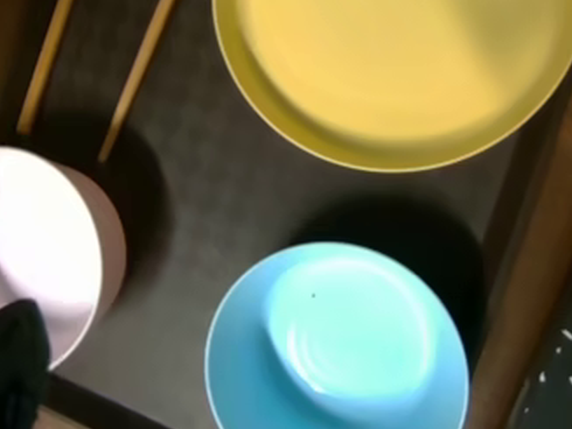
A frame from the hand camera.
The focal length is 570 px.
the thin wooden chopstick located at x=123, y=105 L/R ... left
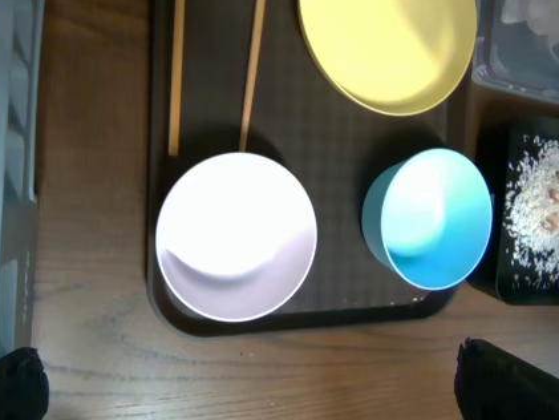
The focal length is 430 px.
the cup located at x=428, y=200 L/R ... right
